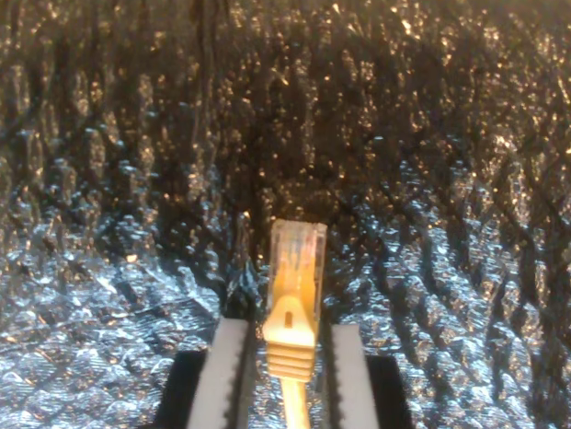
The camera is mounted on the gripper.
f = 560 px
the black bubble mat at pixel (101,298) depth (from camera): 14.0 centimetres
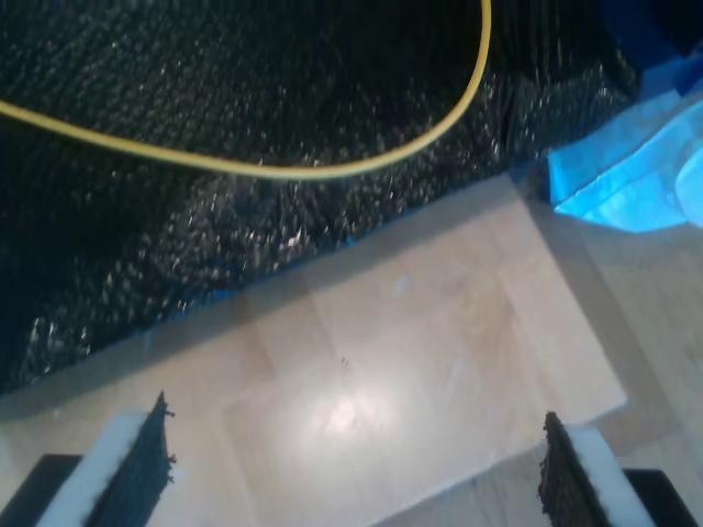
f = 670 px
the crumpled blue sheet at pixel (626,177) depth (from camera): 47.3 centimetres
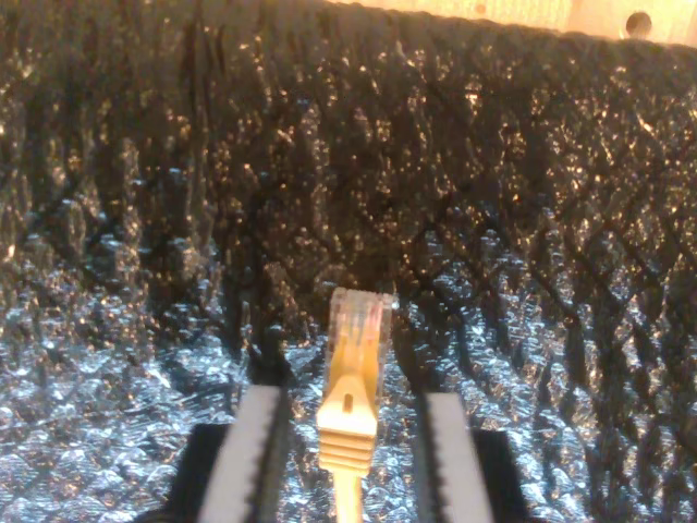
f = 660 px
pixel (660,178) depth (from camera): 14.2 centimetres
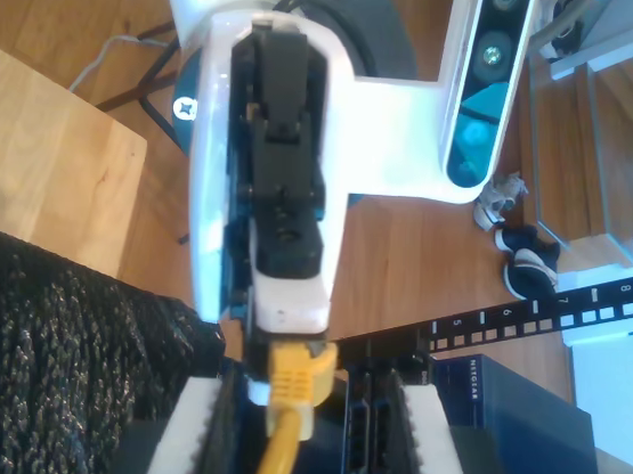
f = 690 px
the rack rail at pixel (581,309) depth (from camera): 51.3 centimetres
